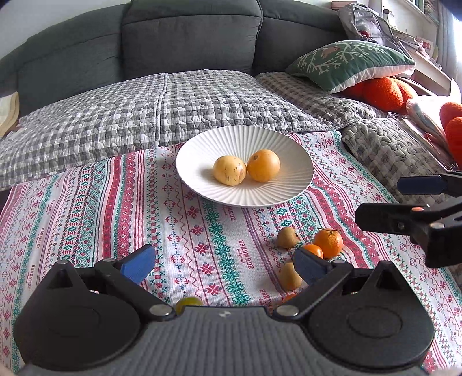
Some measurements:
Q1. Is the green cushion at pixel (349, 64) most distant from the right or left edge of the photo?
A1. left

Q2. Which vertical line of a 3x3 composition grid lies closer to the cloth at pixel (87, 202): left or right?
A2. left

